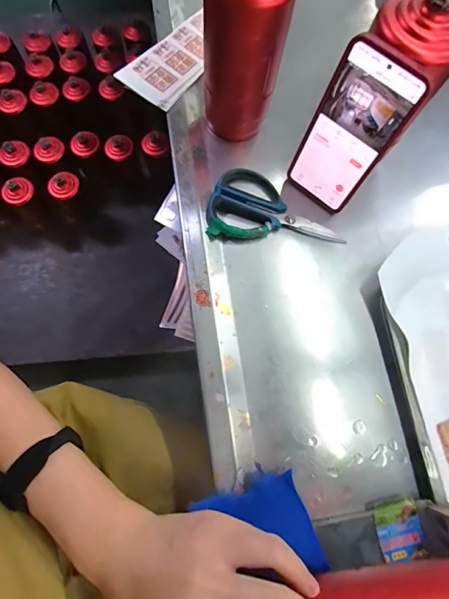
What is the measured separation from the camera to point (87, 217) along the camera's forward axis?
1035 millimetres

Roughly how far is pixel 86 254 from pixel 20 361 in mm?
347

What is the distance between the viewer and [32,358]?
3.171 ft

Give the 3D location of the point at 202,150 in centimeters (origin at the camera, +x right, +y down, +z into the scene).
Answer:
(-2.8, -19.2, 45.0)

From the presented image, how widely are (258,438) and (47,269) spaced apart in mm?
890

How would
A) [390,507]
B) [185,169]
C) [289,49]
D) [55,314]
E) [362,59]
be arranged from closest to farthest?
[362,59], [390,507], [185,169], [289,49], [55,314]

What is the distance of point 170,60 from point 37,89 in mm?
728

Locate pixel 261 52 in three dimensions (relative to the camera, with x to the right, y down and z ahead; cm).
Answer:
(3.6, -24.0, 34.1)

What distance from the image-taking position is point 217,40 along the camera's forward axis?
343 millimetres

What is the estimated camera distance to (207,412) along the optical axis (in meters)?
0.357

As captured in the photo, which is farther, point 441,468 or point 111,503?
point 441,468

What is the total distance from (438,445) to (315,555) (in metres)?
0.172

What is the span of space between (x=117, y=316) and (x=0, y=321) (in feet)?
1.072

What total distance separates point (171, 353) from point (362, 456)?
0.692m

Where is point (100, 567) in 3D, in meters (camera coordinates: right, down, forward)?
(-0.087, 0.188, 0.247)

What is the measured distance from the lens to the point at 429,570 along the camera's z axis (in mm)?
247

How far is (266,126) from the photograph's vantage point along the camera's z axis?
0.736 m

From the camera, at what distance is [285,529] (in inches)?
11.52

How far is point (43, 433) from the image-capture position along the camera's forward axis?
0.295 meters

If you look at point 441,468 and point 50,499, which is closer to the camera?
point 50,499

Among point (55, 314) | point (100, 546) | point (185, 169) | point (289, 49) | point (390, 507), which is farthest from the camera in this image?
point (55, 314)

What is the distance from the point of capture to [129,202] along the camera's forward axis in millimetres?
1052

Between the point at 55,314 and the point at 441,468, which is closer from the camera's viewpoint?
the point at 441,468
